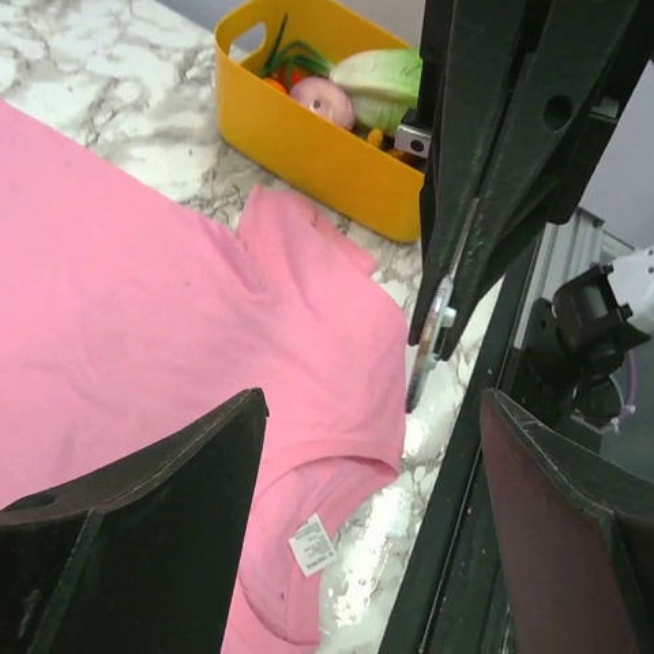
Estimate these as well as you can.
- how wide the label seen at <312, 545> is?
(a) 5.3 centimeters
(b) 2.8 centimeters
- b
- Taking depth into account, what's the distance between the clothing seen at <115, 312> and the label seen at <312, 545>?
(a) 50.1 centimeters
(b) 95.0 centimeters
(c) 26.4 centimeters
- c
